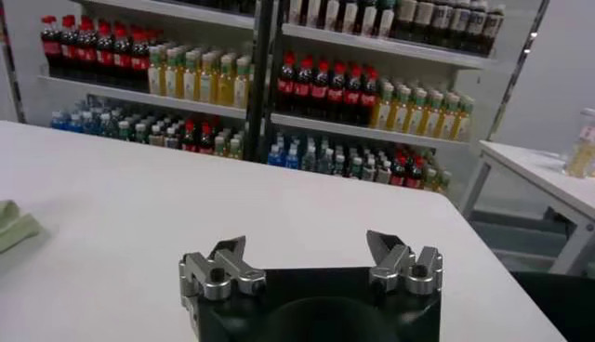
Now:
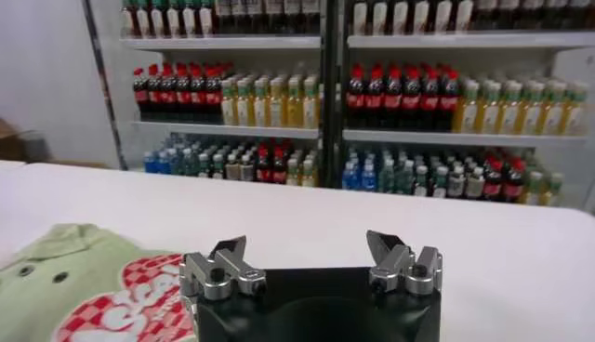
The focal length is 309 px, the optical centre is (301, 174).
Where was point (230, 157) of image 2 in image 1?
[154, 128]
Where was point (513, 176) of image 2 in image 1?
[414, 171]
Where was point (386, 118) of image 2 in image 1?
[312, 107]
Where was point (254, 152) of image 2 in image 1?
[180, 126]
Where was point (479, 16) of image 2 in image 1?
[398, 26]
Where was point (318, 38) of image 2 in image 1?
[252, 19]
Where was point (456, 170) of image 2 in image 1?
[369, 162]
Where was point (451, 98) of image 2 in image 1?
[370, 96]
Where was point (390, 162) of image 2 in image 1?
[313, 148]
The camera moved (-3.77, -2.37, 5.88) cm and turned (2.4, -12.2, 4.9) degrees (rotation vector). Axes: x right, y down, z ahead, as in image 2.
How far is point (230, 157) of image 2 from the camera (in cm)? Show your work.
In image 1: (154, 128)
Lens distortion: small
With the camera's turn undone = (154, 128) rotated by (-2.4, 12.2, -4.9) degrees = (226, 153)
Shift in x = 226 - 230 = -4 px, too small to triangulate
Depth by eye ≈ 141.2 cm
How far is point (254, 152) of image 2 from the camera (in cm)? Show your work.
In image 1: (180, 126)
Lens distortion: small
With the camera's turn undone = (180, 126) rotated by (-2.4, 12.2, -4.9) degrees = (249, 149)
Shift in x = 249 - 254 = -5 px, too small to triangulate
Depth by eye ≈ 146.5 cm
